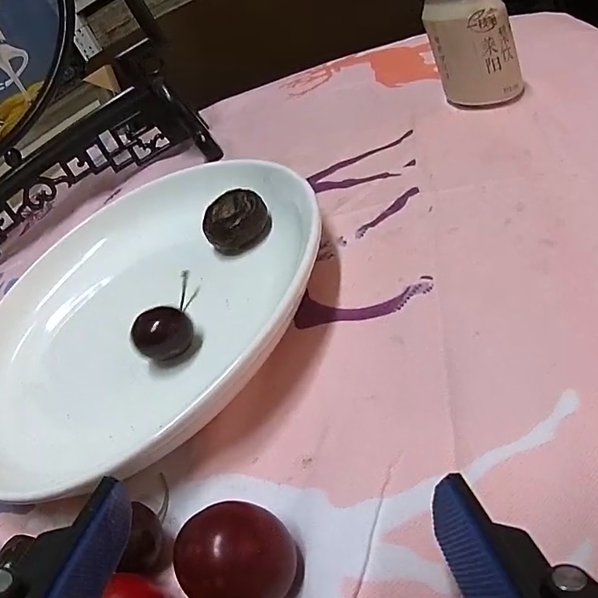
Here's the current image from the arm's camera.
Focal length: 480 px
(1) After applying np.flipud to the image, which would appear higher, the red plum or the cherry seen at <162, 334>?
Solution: the red plum
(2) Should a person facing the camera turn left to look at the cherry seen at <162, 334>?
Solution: no
